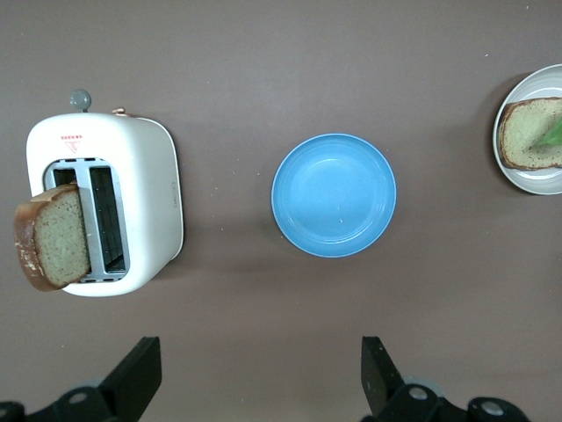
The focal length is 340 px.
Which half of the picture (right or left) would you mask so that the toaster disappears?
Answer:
left
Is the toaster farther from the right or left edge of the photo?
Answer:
right
